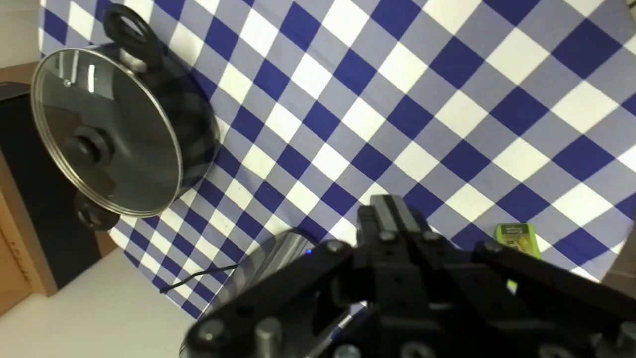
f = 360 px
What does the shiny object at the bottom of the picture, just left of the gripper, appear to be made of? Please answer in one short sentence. It appears to be made of metal.
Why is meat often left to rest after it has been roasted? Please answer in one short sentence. Resting helps the meat retain more of its juices when it is carved.
Tell me the distance from the viewpoint to the point at (278,256). Give it in centimeters. Roughly is fine. Reply in plain English. Looking through the camera, the point at (278,256) is about 56 centimeters away.
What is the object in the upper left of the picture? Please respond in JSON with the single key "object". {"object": "cooking pot"}
From the camera's point of view, is pixel (501,108) or pixel (120,88) farther away? Reply in plain English. For pixel (120,88) versus pixel (501,108), the deeper object is pixel (120,88).
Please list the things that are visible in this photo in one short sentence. The photo shows a lidded black pot, a blue and white checked tablecloth, a shiny silver object, a small green and yellow item, and a black gripper.
